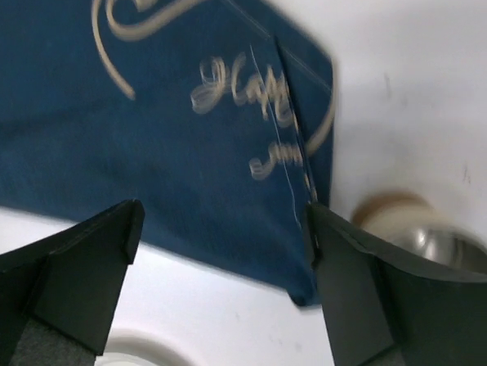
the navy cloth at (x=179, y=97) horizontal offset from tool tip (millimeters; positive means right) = -39
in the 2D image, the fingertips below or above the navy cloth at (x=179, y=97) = below
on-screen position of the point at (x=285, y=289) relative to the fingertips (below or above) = below
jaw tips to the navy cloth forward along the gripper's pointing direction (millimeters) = 132
